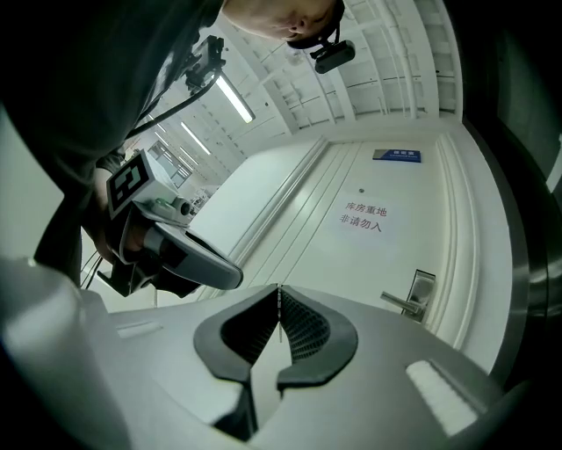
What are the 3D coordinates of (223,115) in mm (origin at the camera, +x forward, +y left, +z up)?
(2133, 1191, 2116)

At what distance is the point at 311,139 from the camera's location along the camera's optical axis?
1.217m

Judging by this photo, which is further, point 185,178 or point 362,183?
point 185,178

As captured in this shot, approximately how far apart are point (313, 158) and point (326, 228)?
2.037ft

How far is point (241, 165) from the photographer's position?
195.7 centimetres

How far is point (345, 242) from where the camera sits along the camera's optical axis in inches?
19.94

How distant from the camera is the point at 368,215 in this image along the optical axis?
0.513 metres

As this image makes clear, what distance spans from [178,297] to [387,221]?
4.605 feet

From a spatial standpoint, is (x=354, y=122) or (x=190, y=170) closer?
(x=354, y=122)

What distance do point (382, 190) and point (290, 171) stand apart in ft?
2.154

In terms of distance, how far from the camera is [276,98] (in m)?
1.299

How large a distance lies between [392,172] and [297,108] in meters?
1.515

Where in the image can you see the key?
(279, 308)

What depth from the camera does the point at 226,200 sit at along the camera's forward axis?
1.352 m

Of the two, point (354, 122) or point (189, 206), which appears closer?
point (189, 206)

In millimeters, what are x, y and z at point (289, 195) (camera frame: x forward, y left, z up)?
(840, -43, 160)

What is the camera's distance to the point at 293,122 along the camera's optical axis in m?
1.572

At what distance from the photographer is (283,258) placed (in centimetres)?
61.7
